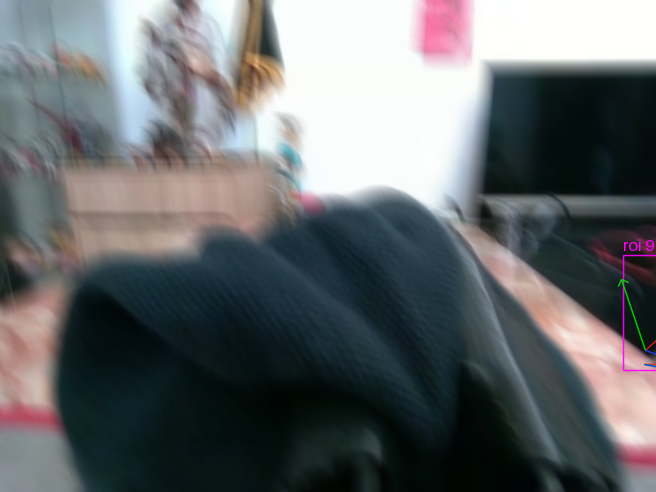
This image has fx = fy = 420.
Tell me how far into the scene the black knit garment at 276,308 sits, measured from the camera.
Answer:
2.2 in
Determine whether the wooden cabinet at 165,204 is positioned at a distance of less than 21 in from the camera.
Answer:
no
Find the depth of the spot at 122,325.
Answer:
2.8 in
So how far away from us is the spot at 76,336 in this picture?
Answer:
2.9 in
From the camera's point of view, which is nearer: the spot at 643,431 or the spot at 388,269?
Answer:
the spot at 388,269
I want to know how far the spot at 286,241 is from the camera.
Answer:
2.6 in
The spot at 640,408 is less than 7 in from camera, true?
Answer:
no
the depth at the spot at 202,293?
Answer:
2.3 in
